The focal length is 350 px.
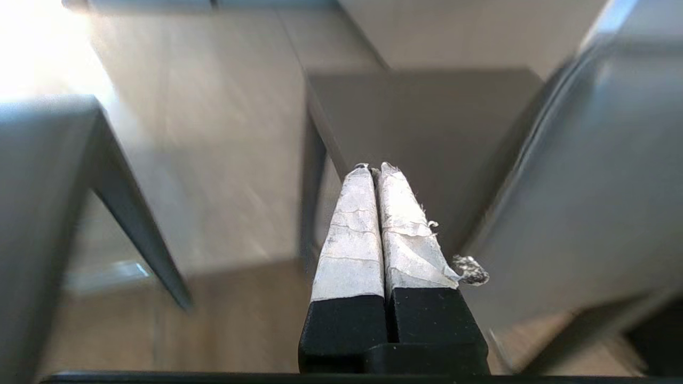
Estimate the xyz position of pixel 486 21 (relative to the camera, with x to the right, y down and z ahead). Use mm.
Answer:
(395, -481, 940)

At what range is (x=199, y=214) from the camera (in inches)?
40.00

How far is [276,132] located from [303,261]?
60.3cm

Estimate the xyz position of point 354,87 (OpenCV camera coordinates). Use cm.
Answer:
(1.8, -15.9, 50.3)

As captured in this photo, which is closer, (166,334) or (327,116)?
(327,116)

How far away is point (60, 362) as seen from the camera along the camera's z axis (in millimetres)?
722

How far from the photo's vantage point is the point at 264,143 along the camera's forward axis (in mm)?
1258

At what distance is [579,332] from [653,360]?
53.6 centimetres

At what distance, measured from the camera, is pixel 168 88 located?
1.40 m

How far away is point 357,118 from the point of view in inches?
17.87

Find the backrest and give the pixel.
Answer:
[597,186]

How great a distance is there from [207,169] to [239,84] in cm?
52.3

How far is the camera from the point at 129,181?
491 mm

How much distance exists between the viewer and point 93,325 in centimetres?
77.6

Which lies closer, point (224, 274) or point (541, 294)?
point (541, 294)

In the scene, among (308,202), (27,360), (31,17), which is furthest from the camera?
(31,17)

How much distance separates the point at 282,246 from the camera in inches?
38.58

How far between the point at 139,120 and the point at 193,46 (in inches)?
22.98
